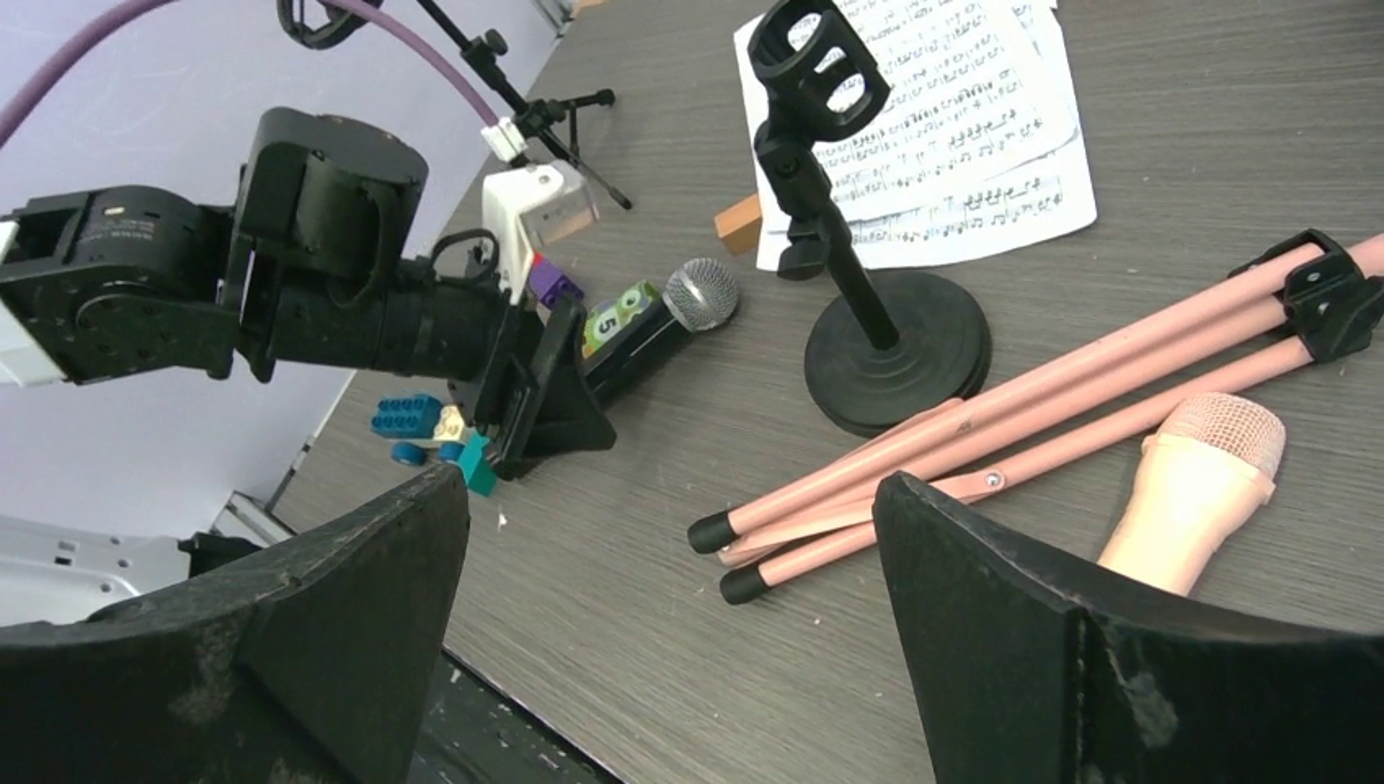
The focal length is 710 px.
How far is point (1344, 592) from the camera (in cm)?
28.4
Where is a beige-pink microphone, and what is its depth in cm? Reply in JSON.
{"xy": [1208, 466], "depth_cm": 28.8}
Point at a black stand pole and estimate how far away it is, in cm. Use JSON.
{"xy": [896, 358], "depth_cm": 41.2}
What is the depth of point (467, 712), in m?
0.48
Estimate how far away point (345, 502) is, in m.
0.67
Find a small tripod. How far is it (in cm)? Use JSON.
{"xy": [541, 115], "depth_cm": 64.8}
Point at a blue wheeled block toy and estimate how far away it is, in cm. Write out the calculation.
Pixel: (405, 417)
Opposite edges: (376, 416), (439, 416)
Span in the image = 439 - 376 = 63 px
True span ≈ 5.3 cm
Distance from the camera = focal length * true span / span in the image = 710 * 5.3 / 63 = 59.7 cm
